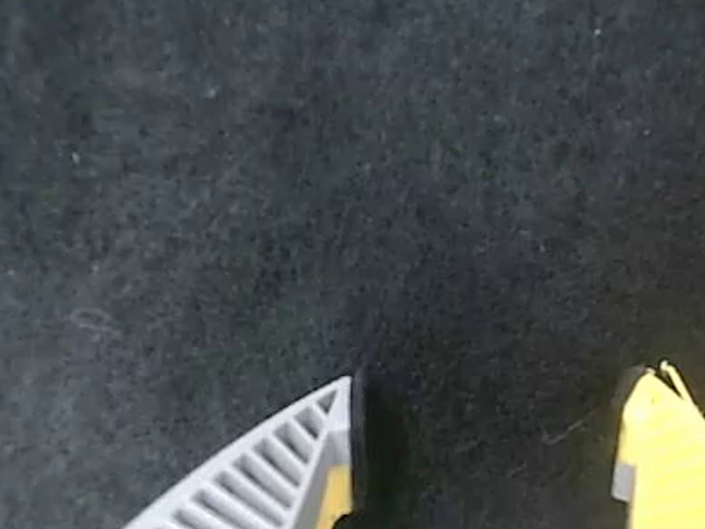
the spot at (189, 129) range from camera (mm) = 116
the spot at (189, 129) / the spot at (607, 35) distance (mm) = 59
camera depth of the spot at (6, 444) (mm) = 124
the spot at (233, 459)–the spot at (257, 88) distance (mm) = 50
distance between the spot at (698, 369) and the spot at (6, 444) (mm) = 103
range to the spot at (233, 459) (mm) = 104
